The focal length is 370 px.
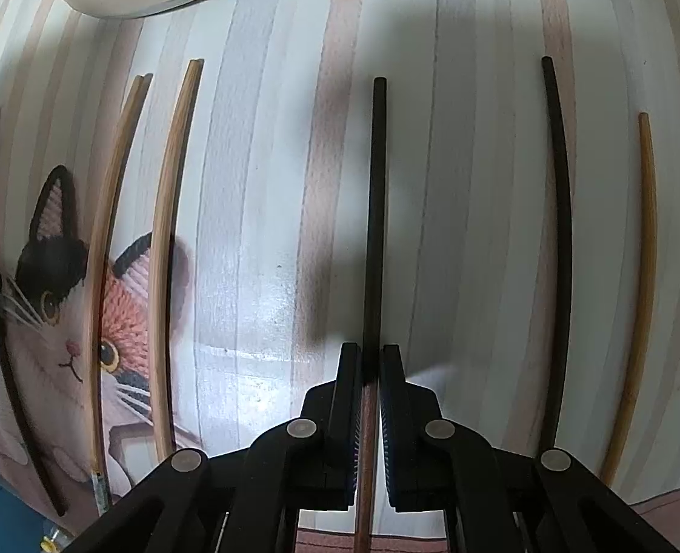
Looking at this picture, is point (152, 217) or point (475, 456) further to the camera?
point (152, 217)

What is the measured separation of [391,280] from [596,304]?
0.270 ft

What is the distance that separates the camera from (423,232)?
0.121 meters

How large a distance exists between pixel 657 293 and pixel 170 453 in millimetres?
222

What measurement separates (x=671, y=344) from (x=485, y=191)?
12.0 cm

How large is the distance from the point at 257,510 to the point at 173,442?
10.8 centimetres

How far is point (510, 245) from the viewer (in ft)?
0.393

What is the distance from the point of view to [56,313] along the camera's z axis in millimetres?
136

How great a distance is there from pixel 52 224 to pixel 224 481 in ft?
0.457

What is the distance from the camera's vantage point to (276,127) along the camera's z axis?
0.120 m

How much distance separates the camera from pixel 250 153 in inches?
4.78

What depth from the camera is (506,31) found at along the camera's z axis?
0.354 feet

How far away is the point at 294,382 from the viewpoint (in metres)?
0.132

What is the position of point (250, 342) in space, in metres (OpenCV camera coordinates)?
(-0.033, 0.024, 0.131)

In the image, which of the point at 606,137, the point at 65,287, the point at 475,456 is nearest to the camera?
the point at 475,456

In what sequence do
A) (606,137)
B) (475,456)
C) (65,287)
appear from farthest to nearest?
1. (65,287)
2. (606,137)
3. (475,456)

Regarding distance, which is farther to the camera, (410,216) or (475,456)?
(410,216)

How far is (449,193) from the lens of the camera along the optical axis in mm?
119

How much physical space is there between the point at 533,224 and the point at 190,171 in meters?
0.124

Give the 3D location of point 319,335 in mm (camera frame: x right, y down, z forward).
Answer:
(-7, 20, 129)

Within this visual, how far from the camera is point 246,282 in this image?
12.8 cm

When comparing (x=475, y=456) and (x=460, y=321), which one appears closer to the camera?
(x=475, y=456)

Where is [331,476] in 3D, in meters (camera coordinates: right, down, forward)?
(-0.002, 0.041, 0.069)
